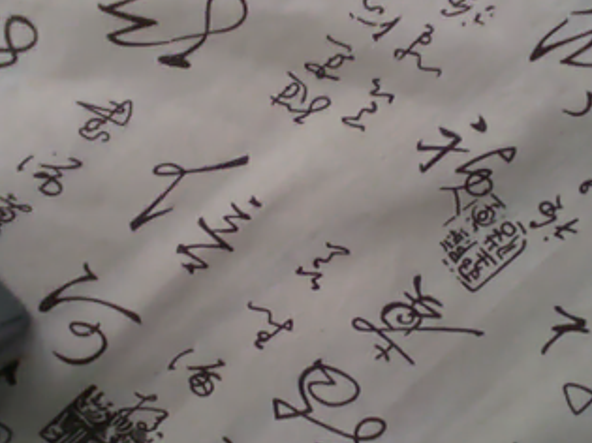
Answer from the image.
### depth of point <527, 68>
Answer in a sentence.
Point <527, 68> sits 0.311 m from the camera.

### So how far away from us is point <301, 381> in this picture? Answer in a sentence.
In this image, the depth of point <301, 381> is roughly 0.322 m.

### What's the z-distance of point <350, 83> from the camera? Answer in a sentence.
The camera is separated from point <350, 83> by 0.314 m.

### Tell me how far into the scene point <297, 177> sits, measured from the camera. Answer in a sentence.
The distance between the camera and point <297, 177> comes out to 0.316 m.

